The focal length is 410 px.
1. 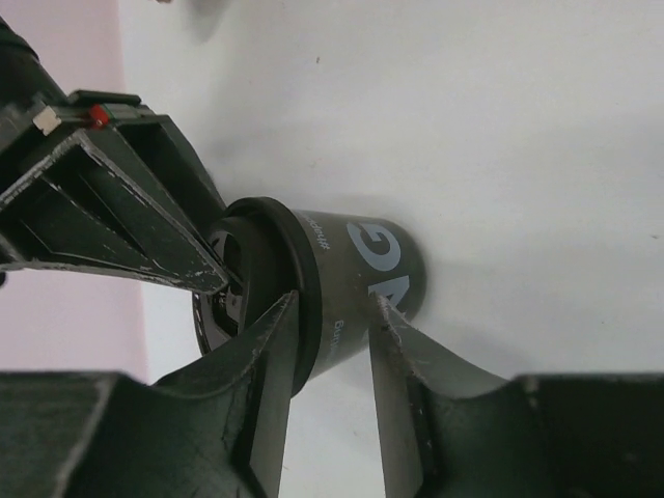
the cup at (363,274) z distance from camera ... 174 millimetres
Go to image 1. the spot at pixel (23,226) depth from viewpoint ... 167 millimetres
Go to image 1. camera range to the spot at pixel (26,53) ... 180 millimetres
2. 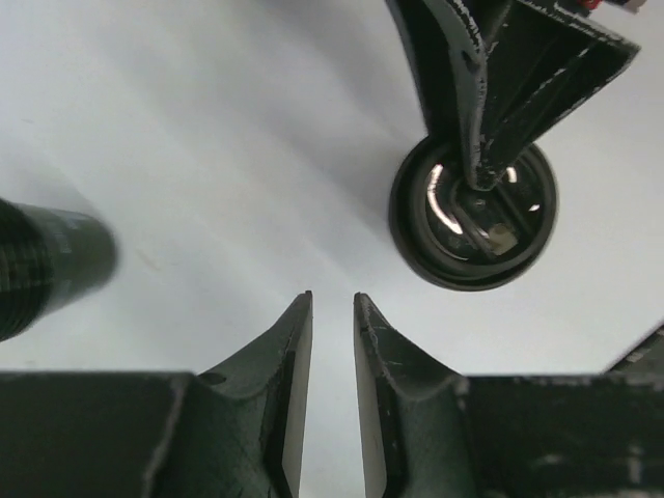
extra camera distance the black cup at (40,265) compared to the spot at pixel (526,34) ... 90 millimetres
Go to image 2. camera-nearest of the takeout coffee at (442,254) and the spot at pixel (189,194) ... the takeout coffee at (442,254)
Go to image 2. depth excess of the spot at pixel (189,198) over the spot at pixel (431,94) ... 123 millimetres
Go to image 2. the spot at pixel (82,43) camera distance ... 322 millimetres
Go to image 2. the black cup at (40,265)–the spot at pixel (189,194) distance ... 118 millimetres
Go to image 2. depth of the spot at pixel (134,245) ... 333 millimetres
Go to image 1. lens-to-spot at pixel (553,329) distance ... 175 millimetres
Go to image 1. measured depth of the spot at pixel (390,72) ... 226 millimetres
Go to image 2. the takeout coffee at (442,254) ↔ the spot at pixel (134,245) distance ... 253 millimetres
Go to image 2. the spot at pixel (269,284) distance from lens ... 327 millimetres
